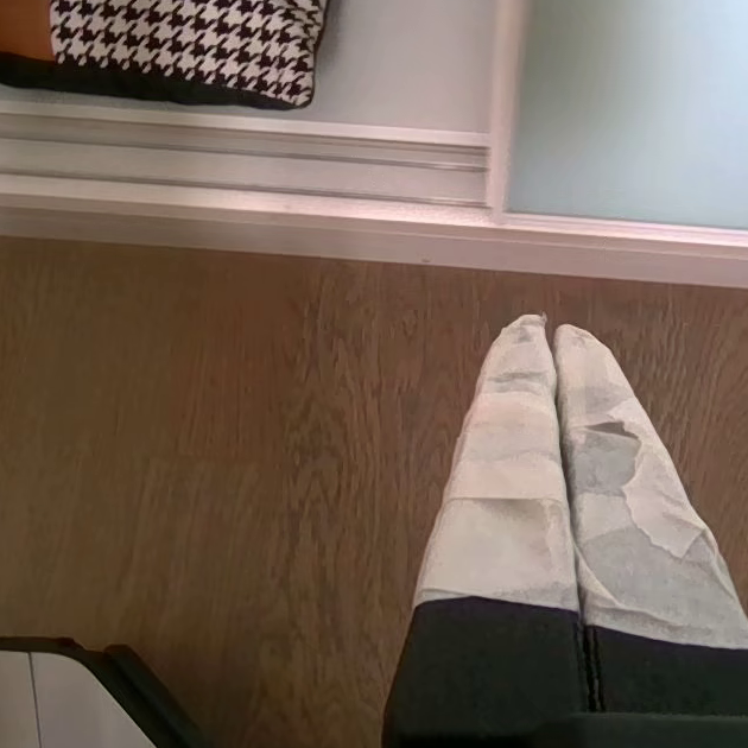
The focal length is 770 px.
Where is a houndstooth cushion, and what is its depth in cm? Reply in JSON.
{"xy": [211, 21], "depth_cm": 68.1}
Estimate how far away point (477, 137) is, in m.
0.78
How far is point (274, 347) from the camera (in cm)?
78.3
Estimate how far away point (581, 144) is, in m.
0.65
